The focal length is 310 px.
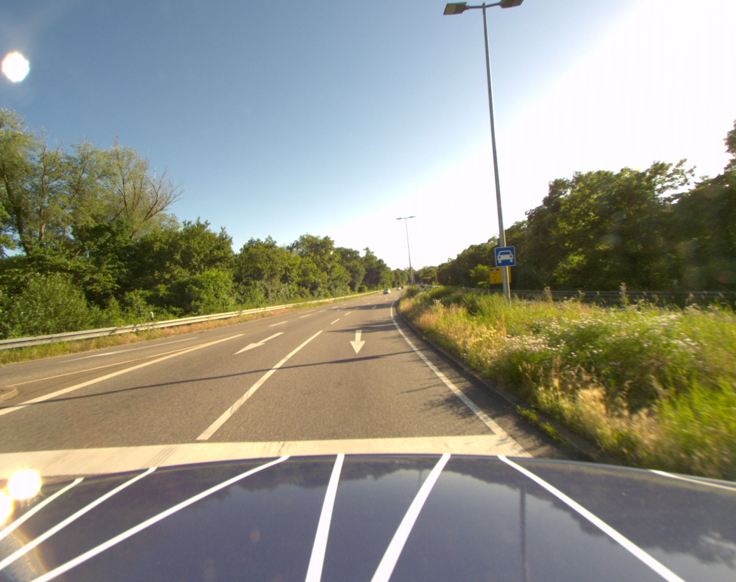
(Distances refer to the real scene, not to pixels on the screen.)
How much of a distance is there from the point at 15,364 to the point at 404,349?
12.5 m

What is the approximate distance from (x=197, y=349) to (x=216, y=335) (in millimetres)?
4822

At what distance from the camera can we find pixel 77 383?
5.99m

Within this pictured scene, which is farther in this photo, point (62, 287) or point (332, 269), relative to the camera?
point (332, 269)

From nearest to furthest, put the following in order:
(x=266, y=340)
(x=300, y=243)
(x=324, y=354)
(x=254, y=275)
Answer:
1. (x=324, y=354)
2. (x=266, y=340)
3. (x=254, y=275)
4. (x=300, y=243)

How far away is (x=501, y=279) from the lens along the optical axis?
44475 millimetres

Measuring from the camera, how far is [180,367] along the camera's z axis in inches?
288

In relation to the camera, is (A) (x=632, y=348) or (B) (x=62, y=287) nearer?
(A) (x=632, y=348)

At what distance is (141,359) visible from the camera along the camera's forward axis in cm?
866

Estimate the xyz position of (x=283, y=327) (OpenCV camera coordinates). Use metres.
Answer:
(-4.63, 1.95, 16.44)

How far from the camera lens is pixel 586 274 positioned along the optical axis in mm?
27744

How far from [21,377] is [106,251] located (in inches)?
1039

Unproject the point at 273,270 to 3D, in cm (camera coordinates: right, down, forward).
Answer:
(-1103, -228, 3500)

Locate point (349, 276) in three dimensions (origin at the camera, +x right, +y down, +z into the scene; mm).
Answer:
(-4976, -3435, 77006)

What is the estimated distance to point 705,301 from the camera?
1572 cm

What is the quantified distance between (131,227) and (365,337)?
2741cm

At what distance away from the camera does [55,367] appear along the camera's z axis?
8.49 m

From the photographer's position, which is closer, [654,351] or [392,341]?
[654,351]

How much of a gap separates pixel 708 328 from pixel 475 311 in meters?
6.47

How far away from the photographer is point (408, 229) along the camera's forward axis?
39643 millimetres

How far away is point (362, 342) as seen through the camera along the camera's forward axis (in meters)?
10.4

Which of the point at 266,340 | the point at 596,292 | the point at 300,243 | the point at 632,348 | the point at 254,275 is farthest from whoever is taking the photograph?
the point at 300,243

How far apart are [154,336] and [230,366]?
30.1 ft
